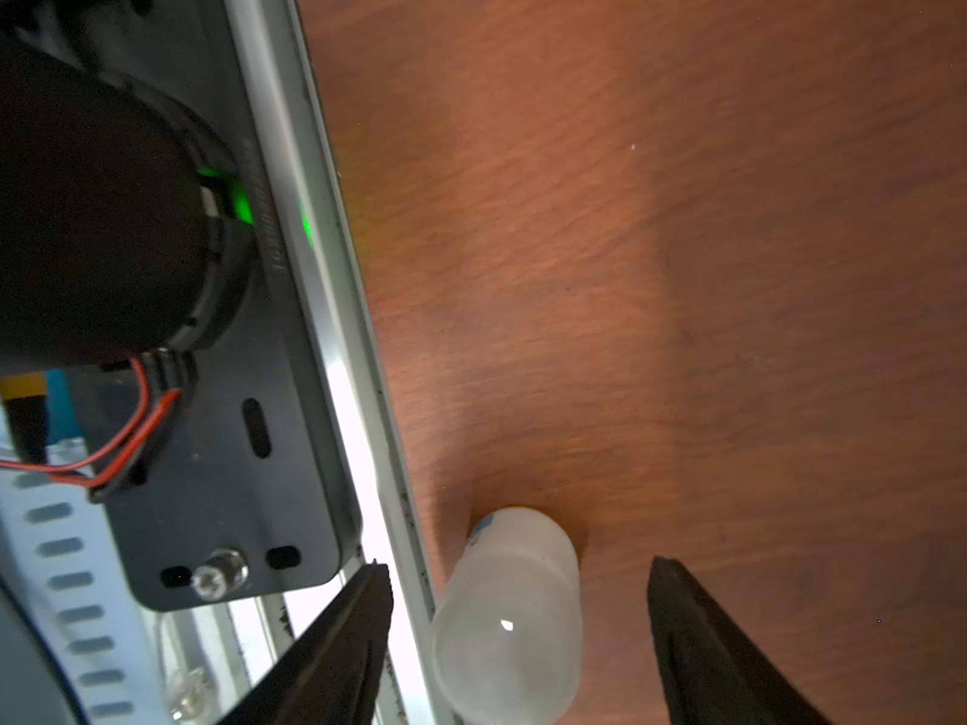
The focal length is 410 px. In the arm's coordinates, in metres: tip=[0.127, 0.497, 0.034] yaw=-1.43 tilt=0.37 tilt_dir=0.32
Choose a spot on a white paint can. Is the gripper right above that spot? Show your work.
White paint can: pixel (509, 618)
Going straight down, the gripper lands at: (530, 590)
Gap right in the picture ≈ -0.004 m
Gap up in the picture ≈ 0.001 m
Picture right, in the arm's axes = (cos(yaw), sin(yaw)) = (cos(-1.43), sin(-1.43)) = (0.140, -0.990)
Picture up, in the arm's axes = (-sin(yaw), cos(yaw)) = (0.990, 0.140)
Move = gap right × picture right + gap up × picture up = -0.004 × (0.140, -0.990) + 0.001 × (0.990, 0.140) = (0.000, 0.004) m
Target = tip + move = (0.127, 0.497) + (0.000, 0.004) = (0.127, 0.501) m
Distance to move = √(0.000² + 0.004²) = 0.004 m
Lined up (within 0.02 m)? 0.004 < 0.02, so yes
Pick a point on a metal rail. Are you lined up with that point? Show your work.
Metal rail: pixel (346, 402)
Going straight down, the gripper lands at: (530, 590)
Gap right in the picture ≈ -0.053 m
Gap up in the picture ≈ 0.038 m
Picture right, in the arm's axes = (cos(yaw), sin(yaw)) = (cos(-1.43), sin(-1.43)) = (0.140, -0.990)
Picture up, in the arm's axes = (-sin(yaw), cos(yaw)) = (0.990, 0.140)
Move = gap right × picture right + gap up × picture up = -0.053 × (0.140, -0.990) + 0.038 × (0.990, 0.140) = (0.030, 0.058) m
Target = tip + move = (0.127, 0.497) + (0.030, 0.058) = (0.157, 0.555) m
Distance to move = √(0.030² + 0.058²) = 0.065 m
Lined up (within 0.02 m)? 0.065 ≥ 0.02, so no
